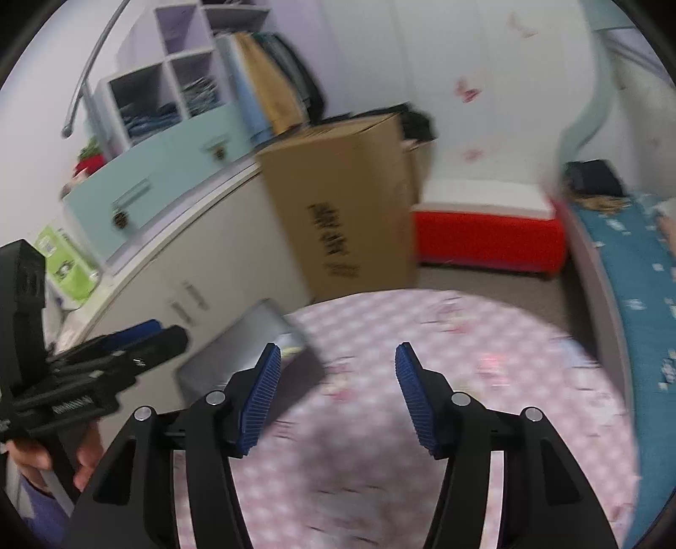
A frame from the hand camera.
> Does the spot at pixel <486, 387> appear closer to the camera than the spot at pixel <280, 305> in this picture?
yes
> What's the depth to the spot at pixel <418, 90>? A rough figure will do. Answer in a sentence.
The camera is 993 millimeters from the spot at pixel <418, 90>.
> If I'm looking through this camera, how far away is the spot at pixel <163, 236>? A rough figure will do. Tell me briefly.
Around 635 millimeters.
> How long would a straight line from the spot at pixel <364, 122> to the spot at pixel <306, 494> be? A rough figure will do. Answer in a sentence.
It's about 916 millimeters.
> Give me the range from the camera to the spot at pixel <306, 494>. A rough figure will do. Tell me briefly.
About 177 millimeters from the camera.
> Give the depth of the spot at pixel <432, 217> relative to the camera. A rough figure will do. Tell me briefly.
Around 1098 millimeters.
